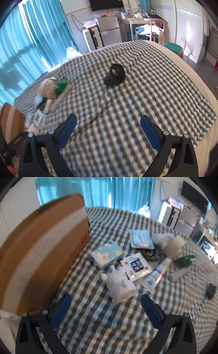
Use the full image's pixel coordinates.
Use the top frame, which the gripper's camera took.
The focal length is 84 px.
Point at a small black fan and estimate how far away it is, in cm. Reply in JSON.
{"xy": [116, 75], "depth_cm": 23.7}
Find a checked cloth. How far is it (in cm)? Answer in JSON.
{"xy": [149, 95], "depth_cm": 21.2}
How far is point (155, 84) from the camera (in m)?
0.229
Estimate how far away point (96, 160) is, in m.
0.143
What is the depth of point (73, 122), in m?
0.096
